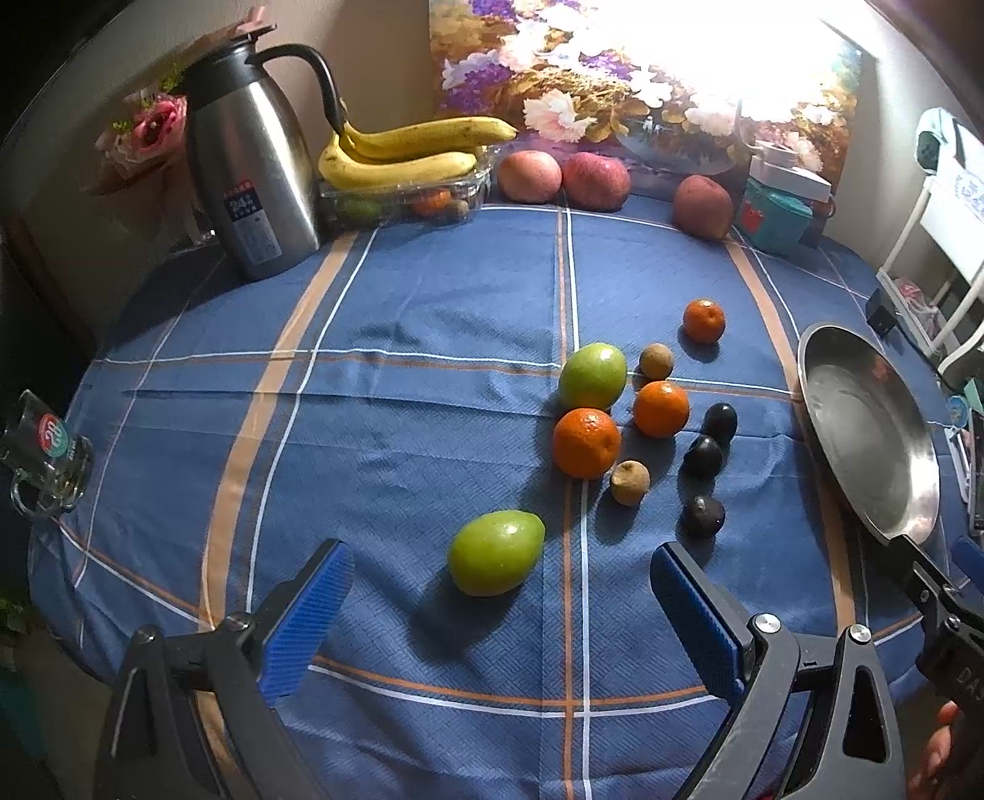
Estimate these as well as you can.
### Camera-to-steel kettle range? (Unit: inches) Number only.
9.4

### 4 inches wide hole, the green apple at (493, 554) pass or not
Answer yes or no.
Yes

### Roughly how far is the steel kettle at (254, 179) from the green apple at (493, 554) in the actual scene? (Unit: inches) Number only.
14.8

